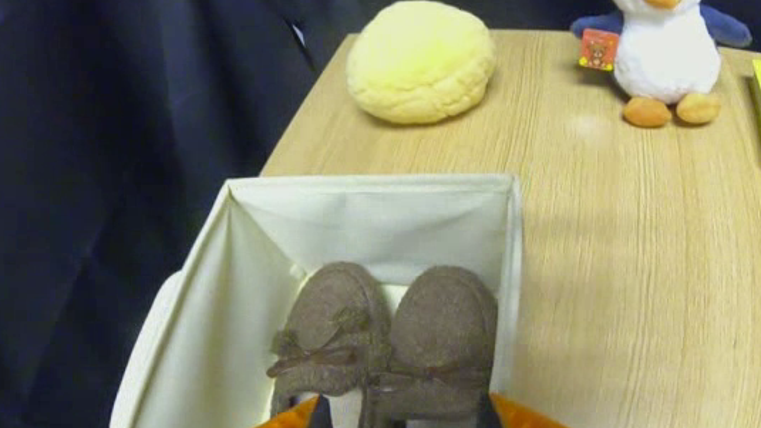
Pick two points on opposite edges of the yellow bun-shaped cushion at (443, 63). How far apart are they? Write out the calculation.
Actual size ≈ 16.1 cm
Edge pixels: (346, 63), (497, 63)
Size in pixels = 497 - 346 = 151 px
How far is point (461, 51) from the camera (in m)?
0.447
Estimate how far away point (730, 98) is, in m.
0.447
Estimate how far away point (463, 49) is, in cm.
44.7
